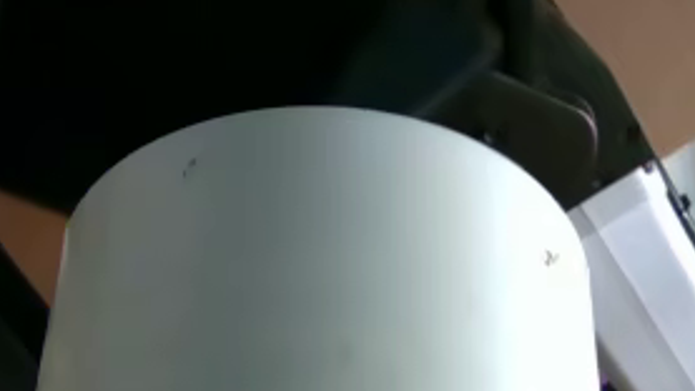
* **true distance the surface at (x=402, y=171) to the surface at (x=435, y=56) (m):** 0.066
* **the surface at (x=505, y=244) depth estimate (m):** 0.085
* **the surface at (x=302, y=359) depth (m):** 0.069
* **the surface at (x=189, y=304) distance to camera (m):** 0.074
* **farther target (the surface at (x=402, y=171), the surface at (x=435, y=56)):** surface at (x=435, y=56)
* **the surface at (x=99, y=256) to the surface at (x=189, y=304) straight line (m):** 0.017
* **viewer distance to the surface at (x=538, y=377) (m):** 0.080
